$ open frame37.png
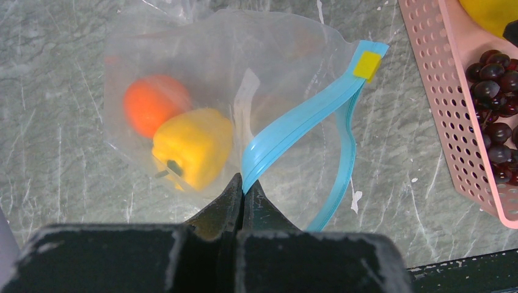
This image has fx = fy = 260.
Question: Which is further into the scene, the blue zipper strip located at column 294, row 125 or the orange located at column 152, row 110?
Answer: orange

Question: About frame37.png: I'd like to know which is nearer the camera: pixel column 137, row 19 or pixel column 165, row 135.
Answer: pixel column 165, row 135

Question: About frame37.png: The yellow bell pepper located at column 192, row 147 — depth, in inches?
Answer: 10.0

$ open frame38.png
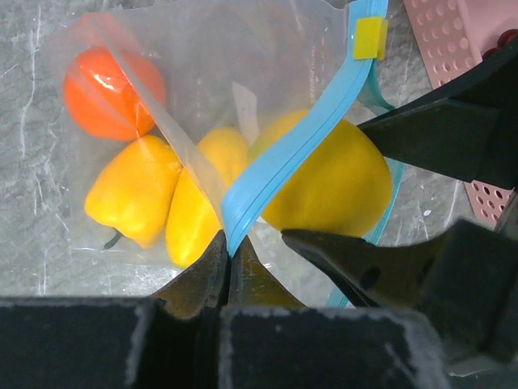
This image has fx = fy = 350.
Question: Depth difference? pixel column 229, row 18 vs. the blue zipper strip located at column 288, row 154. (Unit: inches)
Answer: 7.5

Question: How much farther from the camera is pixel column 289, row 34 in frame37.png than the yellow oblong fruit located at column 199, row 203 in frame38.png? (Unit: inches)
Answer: 2.3

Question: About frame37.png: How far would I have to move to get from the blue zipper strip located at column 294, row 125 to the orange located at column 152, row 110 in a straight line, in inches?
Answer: 8.1

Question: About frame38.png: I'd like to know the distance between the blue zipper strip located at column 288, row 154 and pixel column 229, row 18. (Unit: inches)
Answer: 9.5

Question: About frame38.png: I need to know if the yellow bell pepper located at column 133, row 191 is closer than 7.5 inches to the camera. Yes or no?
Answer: no

